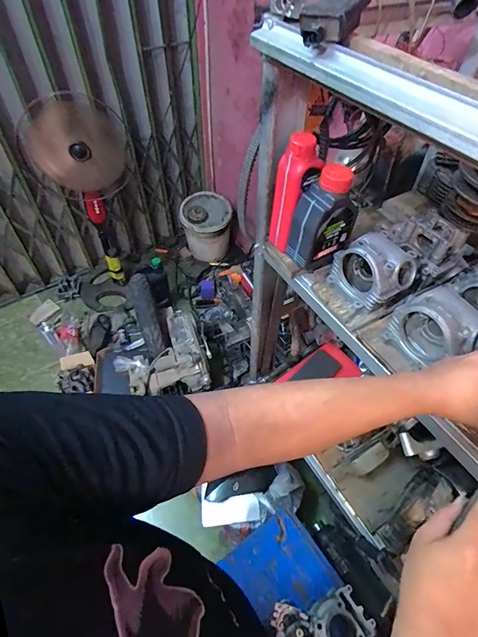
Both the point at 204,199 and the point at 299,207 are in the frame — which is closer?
the point at 299,207

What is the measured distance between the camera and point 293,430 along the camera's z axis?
40.2 cm

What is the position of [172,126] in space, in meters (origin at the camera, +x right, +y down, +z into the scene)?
(-0.329, -0.959, 1.809)

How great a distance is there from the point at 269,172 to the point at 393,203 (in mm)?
378

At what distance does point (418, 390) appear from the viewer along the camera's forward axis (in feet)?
1.416

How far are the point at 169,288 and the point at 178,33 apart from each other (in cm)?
116.5

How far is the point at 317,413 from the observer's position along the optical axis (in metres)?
0.407

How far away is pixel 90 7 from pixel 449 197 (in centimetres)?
104.6

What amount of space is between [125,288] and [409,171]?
1577 mm

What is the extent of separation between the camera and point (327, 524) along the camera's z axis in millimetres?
1339

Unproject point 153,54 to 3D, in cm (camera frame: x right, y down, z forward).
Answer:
(-35.8, -110.4, 151.6)

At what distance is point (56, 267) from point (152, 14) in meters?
1.318

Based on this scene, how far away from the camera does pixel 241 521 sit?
1.258m

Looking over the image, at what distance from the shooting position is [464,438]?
0.531m

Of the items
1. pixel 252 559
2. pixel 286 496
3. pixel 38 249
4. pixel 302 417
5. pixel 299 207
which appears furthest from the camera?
pixel 38 249

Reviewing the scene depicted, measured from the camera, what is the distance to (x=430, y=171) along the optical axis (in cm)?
84.3

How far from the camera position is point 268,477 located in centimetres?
130.3

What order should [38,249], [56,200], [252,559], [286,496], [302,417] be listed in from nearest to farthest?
[302,417]
[252,559]
[286,496]
[56,200]
[38,249]

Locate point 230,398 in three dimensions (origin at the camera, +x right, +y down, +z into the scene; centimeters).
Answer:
(-0.9, 8.7, 40.3)

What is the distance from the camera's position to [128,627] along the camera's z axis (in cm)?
24.8

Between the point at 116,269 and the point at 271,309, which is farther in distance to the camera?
the point at 116,269

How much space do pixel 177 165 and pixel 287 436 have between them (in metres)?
1.917

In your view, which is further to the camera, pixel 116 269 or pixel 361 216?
pixel 116 269
